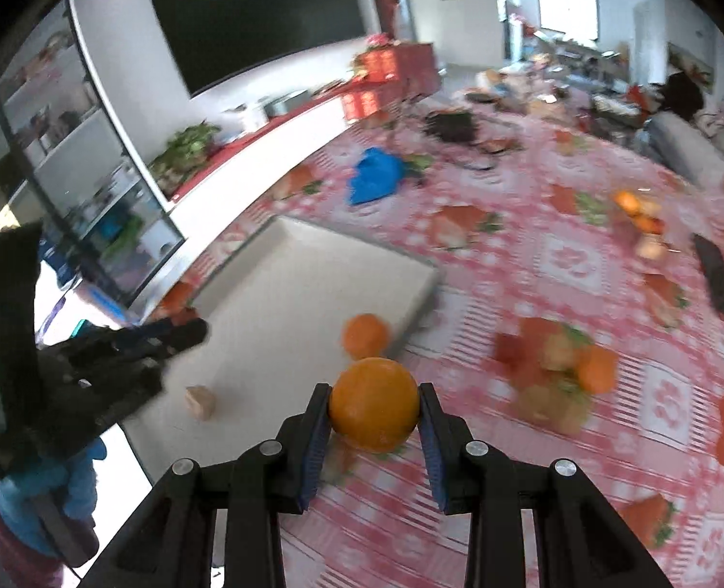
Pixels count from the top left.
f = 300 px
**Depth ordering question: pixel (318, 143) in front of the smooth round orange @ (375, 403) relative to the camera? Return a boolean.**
False

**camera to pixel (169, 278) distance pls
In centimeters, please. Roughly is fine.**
133 centimeters or so.

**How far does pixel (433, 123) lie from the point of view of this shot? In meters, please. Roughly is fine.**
I'd say 0.43 meters.

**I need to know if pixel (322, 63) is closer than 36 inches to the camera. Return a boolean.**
False

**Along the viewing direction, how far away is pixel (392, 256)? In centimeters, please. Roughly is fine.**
I'd estimate 26 centimeters.

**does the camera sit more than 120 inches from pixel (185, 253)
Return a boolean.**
False

